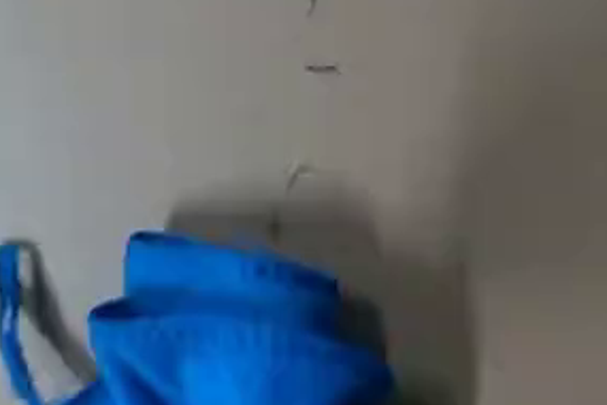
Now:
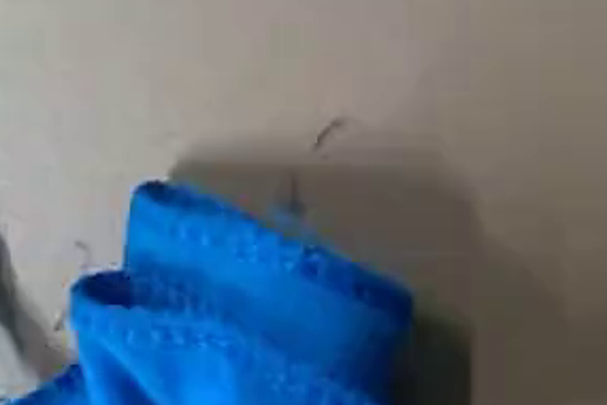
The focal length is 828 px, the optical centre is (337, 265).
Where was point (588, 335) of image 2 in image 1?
[487, 313]
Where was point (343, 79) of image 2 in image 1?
[300, 140]
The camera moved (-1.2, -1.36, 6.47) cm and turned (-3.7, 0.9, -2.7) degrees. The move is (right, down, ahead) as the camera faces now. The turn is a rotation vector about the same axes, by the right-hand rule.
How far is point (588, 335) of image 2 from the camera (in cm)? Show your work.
In image 1: (487, 313)
Lens distortion: small
Corrected for the turn = (487, 313) rotated by (3.7, -0.9, 2.7) degrees = (472, 266)
Parallax in x = 472 - 588 = -116 px
Pixels from centre = 472 - 337 = 135 px
Depth = (focal length × move right - pixels from centre × move ahead) / parallax = (828 × (-1.2) - 135 × 6.47) / (-116) = (-993.6 - 873.45) / (-116) = -1867.05 / (-116) = 16.1 cm
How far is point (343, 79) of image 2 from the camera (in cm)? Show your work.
In image 1: (300, 140)
Lens distortion: small
Corrected for the turn = (300, 140) rotated by (3.7, -0.9, 2.7) degrees = (294, 83)
Parallax in x = 294 - 343 = -49 px
Pixels from centre = 294 - 337 = -43 px
Depth = (focal length × move right - pixels from centre × move ahead) / parallax = (828 × (-1.2) - (-43) × 6.47) / (-49) = (-993.6 - (-278.21)) / (-49) = -715.39 / (-49) = 14.6 cm
